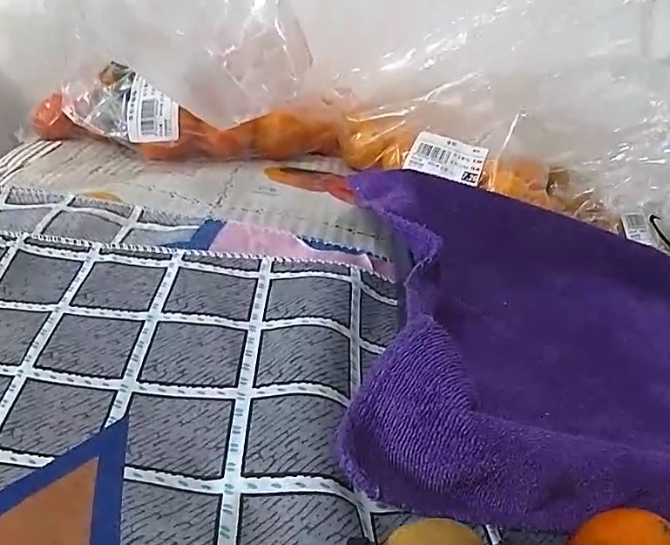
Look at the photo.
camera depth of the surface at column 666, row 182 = 35.1 centimetres
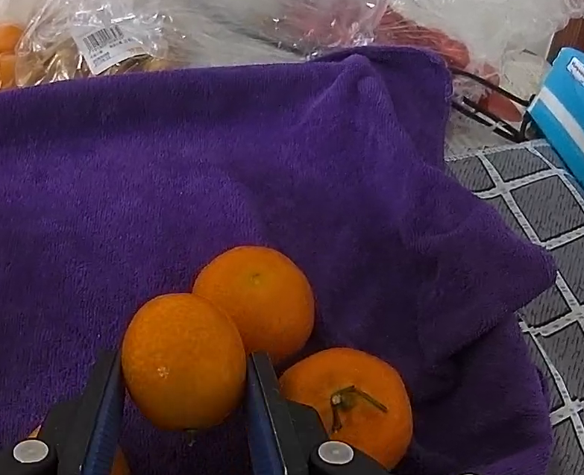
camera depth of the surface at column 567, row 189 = 22.1 centimetres
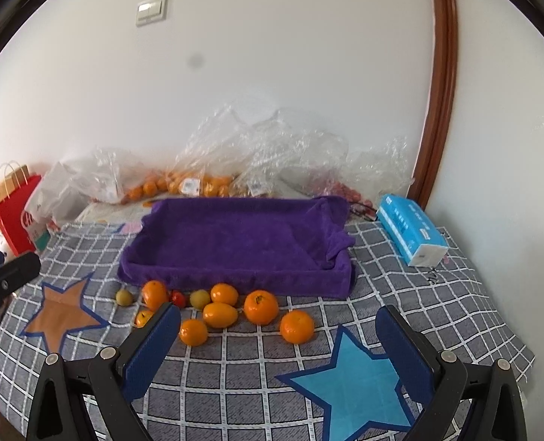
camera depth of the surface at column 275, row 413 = 16.5 centimetres
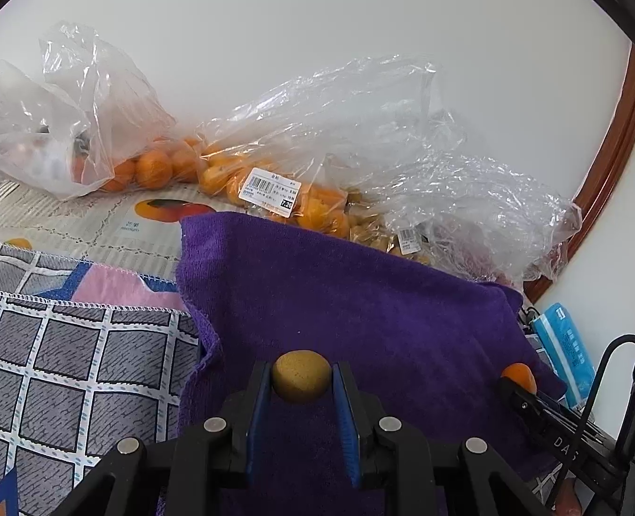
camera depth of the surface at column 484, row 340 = 26.4 centimetres
